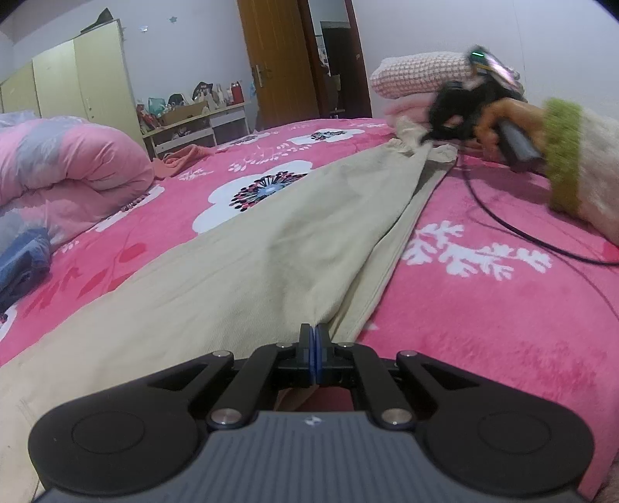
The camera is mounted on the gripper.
From the camera, how far is the point at (287, 131) (cm)? ~103.6 cm
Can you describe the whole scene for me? A black gripper in the foreground is at a long piece of beige fabric spread over a pink bed with a white floral pattern. At the upper right, a hand holds another dark device with a cable near the far end of the fabric. Behind the bed are a puffy pink and blue bundle, pale cabinets, a cluttered shelf and a wooden door.
What is the range offset of the point at (548, 309) behind the point at (542, 388) (cm)? ~3.8 cm
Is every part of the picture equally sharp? No, the hand and device at the upper right are blurred, while much of the rest is fairly clear.
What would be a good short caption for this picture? Beige cloth on a floral bed
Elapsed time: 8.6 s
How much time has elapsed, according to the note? 8.6 s
distance from camera to the point at (383, 226) (cm)? ~25.2 cm
Compare the depth of the point at (192, 296) and the pink bed at (483, 309). Which is farther? the point at (192, 296)
